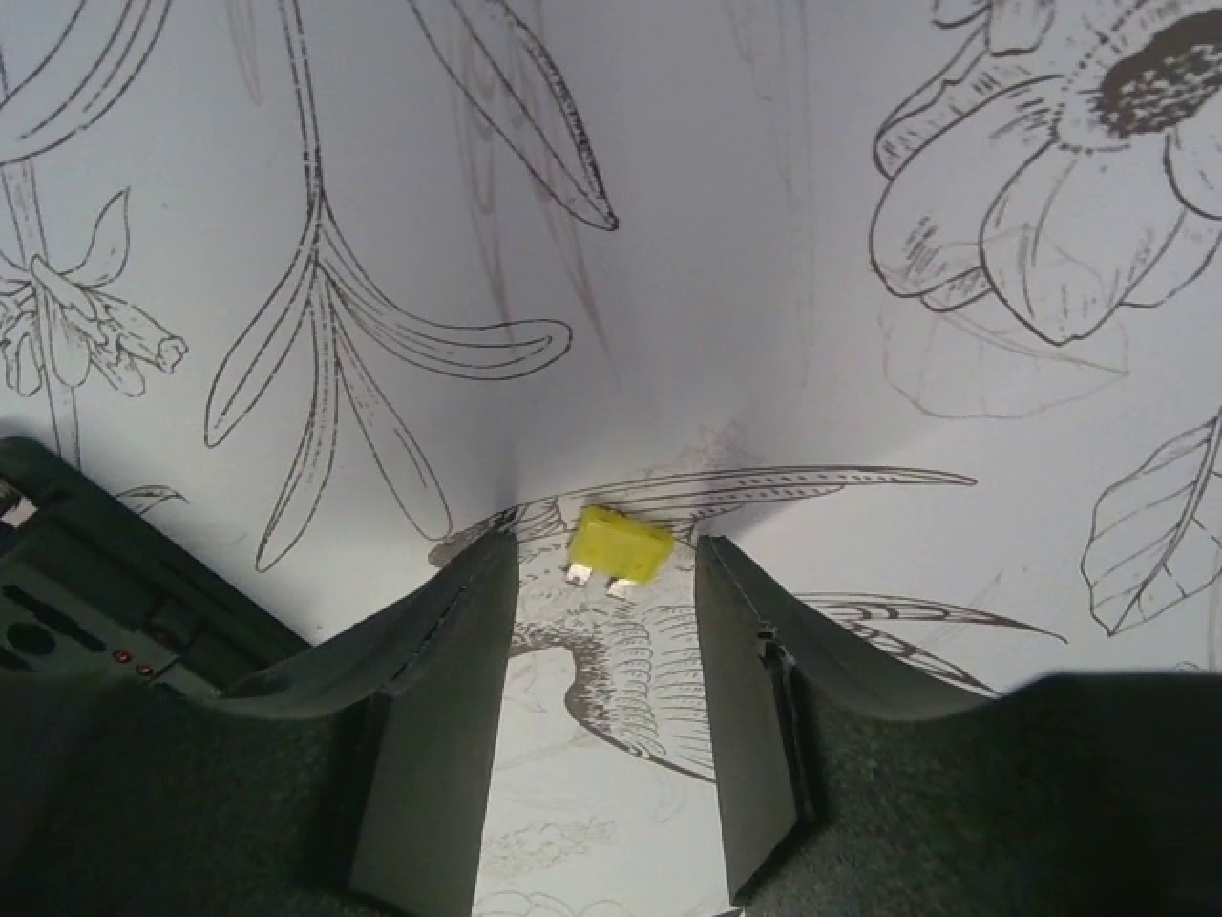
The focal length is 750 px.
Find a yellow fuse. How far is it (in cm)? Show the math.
Pixel: (619, 545)
Endpoints: (568, 538), (659, 568)
Size in the image = sqrt((659 - 568)**2 + (568 - 538)**2) = 96 px
True size ~ 2.0 cm
Depth = focal length * true size / size in the image = 750 * 2.0 / 96 = 15.6 cm
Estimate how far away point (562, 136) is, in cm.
11.5
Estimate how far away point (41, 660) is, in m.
0.136
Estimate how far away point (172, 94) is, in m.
0.109
